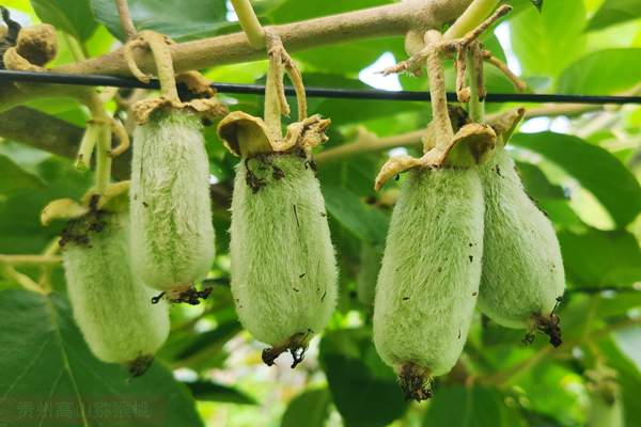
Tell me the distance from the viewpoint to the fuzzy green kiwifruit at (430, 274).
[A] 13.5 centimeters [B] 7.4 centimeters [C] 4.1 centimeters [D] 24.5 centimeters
D
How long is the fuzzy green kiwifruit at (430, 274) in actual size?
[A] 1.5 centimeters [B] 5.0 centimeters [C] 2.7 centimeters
B
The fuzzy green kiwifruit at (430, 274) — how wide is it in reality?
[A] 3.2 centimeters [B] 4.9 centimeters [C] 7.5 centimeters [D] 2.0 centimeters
D
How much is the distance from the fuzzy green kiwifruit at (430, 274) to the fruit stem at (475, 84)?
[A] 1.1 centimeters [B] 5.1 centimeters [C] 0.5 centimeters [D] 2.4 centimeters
B
